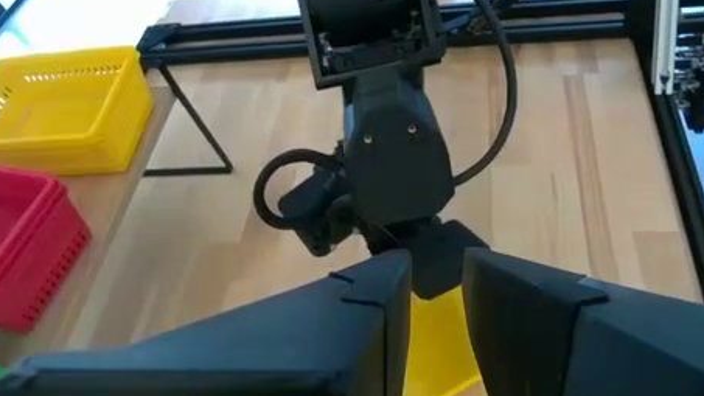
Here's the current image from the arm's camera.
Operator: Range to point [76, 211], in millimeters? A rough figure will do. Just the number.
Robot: 425
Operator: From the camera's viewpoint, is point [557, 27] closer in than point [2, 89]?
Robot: no
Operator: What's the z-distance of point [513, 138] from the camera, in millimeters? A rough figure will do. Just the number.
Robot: 613
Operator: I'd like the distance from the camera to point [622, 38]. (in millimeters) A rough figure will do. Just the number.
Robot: 684
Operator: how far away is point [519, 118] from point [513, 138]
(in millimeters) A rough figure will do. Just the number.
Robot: 36
